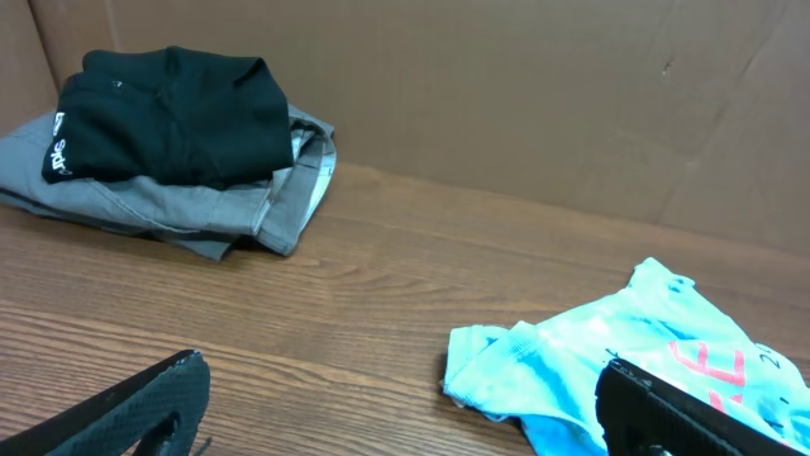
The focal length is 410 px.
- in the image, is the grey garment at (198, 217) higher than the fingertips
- Yes.
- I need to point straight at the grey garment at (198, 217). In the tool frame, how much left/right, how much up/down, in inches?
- It's 6.8 in to the left and 2.7 in down.
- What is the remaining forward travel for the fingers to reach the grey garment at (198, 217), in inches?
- Approximately 9.3 in.
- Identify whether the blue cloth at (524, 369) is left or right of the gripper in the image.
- It's right for the blue cloth at (524, 369).
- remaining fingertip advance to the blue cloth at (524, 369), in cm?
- Still 14.5 cm.
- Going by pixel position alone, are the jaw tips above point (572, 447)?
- Yes.
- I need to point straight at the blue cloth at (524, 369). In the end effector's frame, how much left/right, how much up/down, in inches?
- The in-plane displacement from the gripper axis to the blue cloth at (524, 369) amounts to 3.3 in to the right and 5.6 in down.
